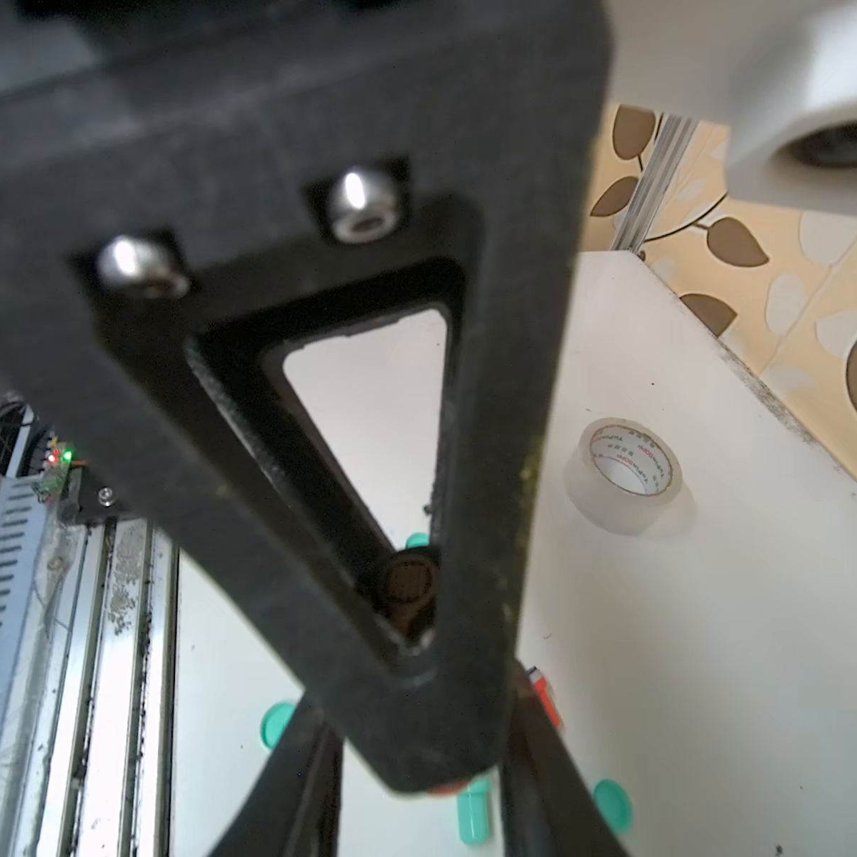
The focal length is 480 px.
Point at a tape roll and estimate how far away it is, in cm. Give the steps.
Pixel: (620, 510)
Edges: (583, 514), (656, 435)
Size in pixels = sqrt((656 - 583)^2 + (514 - 435)^2) = 108 px
Real size: about 10.6 cm
Depth = focal length * real size / size in pixels = 480 * 10.6 / 108 = 47.1 cm
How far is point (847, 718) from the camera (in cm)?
36.7
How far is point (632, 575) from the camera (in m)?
0.421
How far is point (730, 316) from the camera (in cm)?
68.7
